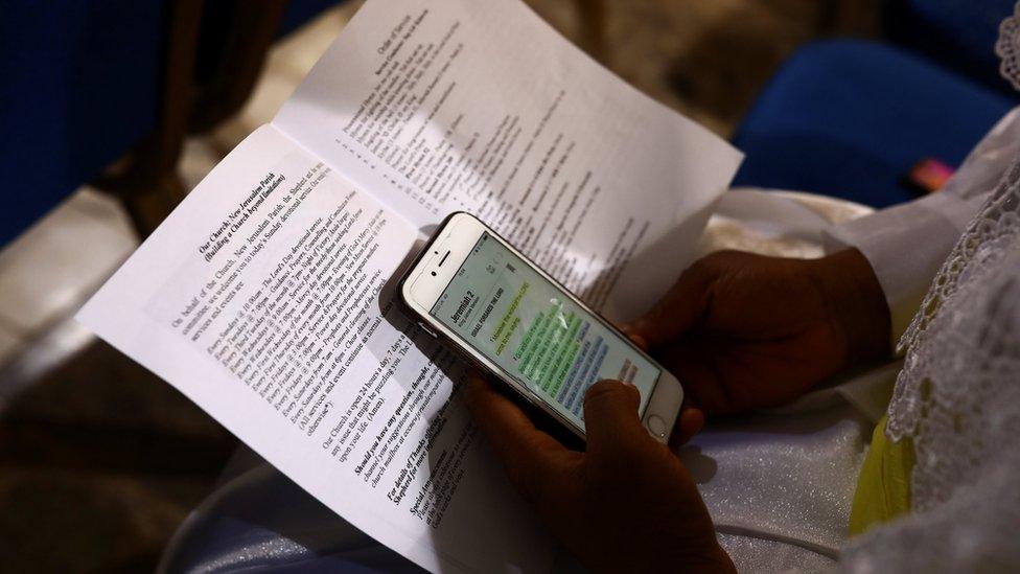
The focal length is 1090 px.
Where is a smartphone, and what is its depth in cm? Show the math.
Location: (527, 327)
Edge pixels: (418, 256), (673, 421)
Span in pixels = √((673 - 418)² + (421 - 256)²) = 304 px
Real span ≈ 13.0 cm
Distance = focal length × real span / span in pixels = 1090 × 13.0 / 304 = 46.6 cm
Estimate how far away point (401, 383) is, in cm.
44.2
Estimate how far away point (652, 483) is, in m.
0.41
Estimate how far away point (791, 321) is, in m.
0.50
